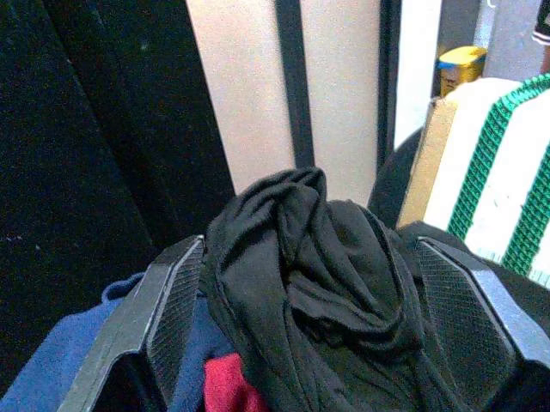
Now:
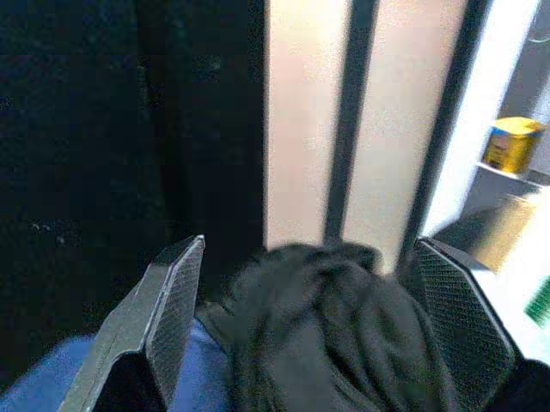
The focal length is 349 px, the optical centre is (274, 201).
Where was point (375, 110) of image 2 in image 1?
[320, 66]
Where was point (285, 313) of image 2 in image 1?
[242, 235]
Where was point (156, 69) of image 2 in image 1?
[84, 61]
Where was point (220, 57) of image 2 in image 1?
[145, 37]
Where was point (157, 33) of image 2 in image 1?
[75, 24]
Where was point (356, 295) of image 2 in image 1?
[307, 210]
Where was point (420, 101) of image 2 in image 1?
[361, 48]
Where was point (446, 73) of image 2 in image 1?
[379, 15]
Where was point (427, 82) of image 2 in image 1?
[363, 29]
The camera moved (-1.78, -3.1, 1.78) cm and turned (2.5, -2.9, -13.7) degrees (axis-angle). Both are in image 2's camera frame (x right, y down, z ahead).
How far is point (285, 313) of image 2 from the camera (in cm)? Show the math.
Same point in image 1: (242, 235)
Lens distortion: small
Corrected for the turn = (242, 235) rotated by (-2.5, 2.9, 13.7) degrees = (251, 244)
Shift in y = 244 − 313 = -69 px
Pixels from centre = 244 − 201 = 43 px
Depth = (focal length × move down − pixels from centre × move ahead) ÷ shift = (349 × (-3.1) − 43 × 1.78) ÷ (-69) = (-1081.9 − 76.54) ÷ (-69) = -1158.44 ÷ (-69) = 16.8 cm
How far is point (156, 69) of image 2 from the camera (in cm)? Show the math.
Same point in image 1: (84, 61)
Lens distortion: small
Corrected for the turn = (84, 61) rotated by (-2.5, 2.9, 13.7) degrees = (144, 44)
Shift in y = 44 − 69 = -25 px
Pixels from centre = 44 − 201 = -157 px
Depth = (focal length × move down − pixels from centre × move ahead) ÷ shift = (349 × (-3.1) − (-157) × 1.78) ÷ (-25) = (-1081.9 − (-279.46)) ÷ (-25) = -802.44 ÷ (-25) = 32.1 cm
